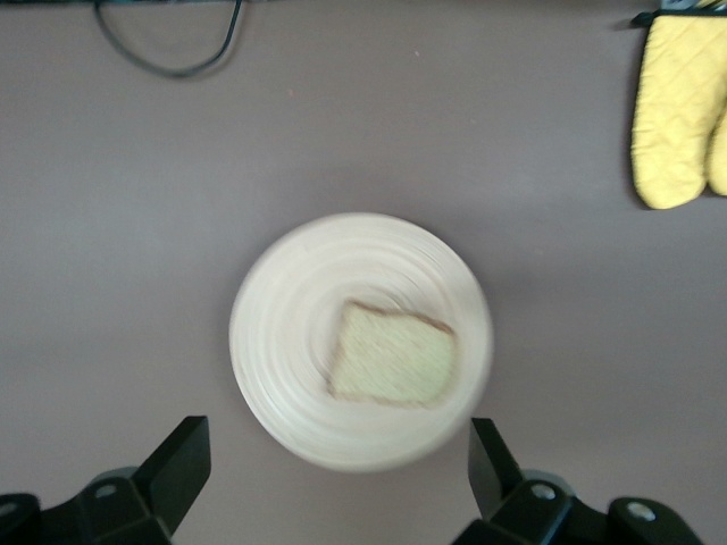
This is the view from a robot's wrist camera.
Prompt: Tell me if the plate located at (375, 260) would slide into a 200 millimetres opening without touching the sides. True or false?
Response: false

